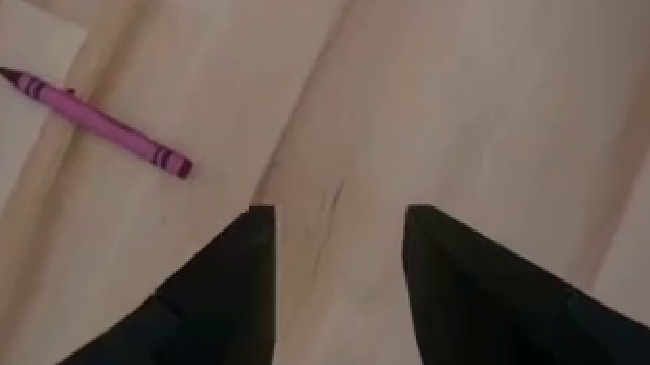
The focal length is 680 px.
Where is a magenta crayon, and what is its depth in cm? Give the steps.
Location: (61, 101)
Opposite edges: (2, 67), (189, 174)
Size in the image = √((189 − 2)² + (174 − 67)²) = 215 px
True size ≈ 9.2 cm
Depth = focal length × true size ÷ size in the image = 680 × 9.2 ÷ 215 = 29.1 cm
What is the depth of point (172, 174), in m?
0.280
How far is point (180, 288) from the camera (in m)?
0.074
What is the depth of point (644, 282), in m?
0.269
